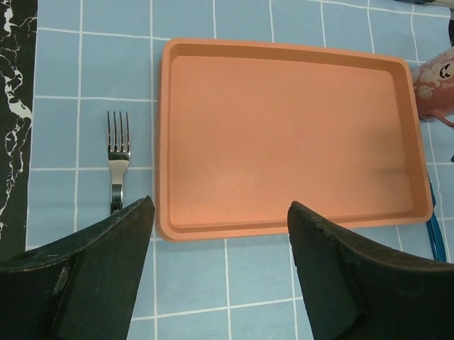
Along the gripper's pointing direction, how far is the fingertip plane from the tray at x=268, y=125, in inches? 7.3
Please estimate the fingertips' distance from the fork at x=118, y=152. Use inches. 8.0
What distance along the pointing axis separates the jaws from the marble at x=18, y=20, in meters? 0.249
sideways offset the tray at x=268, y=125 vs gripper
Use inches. right: 2.3
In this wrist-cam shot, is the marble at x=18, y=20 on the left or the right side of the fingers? left
